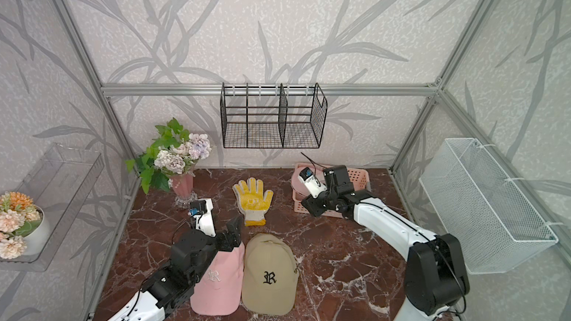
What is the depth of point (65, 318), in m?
0.818
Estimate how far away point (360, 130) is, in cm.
113.3
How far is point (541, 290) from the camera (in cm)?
64.3
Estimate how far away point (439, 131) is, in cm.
99.0
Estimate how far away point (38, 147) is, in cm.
71.5
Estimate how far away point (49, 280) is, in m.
0.755
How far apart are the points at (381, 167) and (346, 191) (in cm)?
64.8
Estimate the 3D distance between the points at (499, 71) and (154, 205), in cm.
121.0
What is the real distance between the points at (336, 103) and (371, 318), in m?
0.757
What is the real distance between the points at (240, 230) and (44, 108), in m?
0.625
